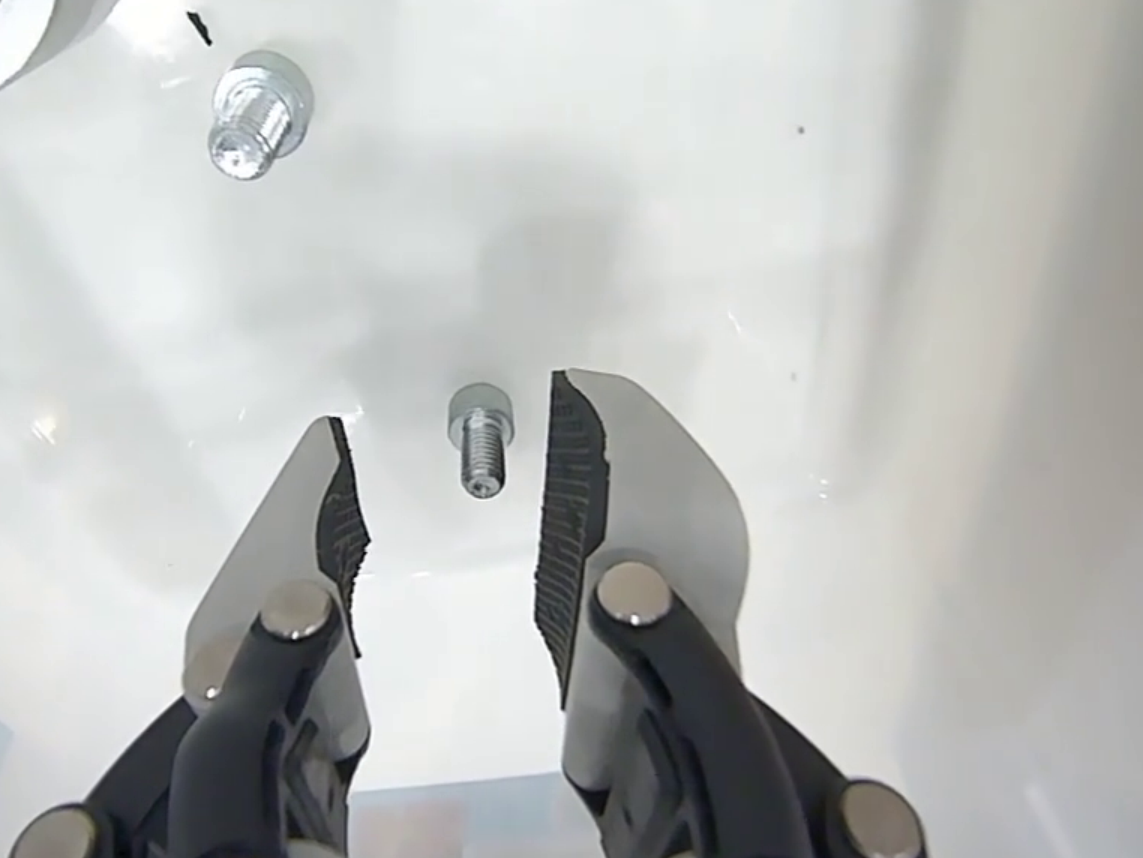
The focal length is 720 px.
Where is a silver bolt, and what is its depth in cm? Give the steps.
Pixel: (264, 101)
Edges: (221, 81), (291, 151)
Size in pixels = √((291 − 221)² + (151 − 81)²) = 99 px
True size ≈ 1.3 cm
Depth = focal length × true size ÷ size in pixels = 720 × 1.3 ÷ 99 = 9.5 cm
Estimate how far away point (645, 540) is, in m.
0.094
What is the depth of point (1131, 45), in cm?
9.5
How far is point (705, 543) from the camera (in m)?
0.093
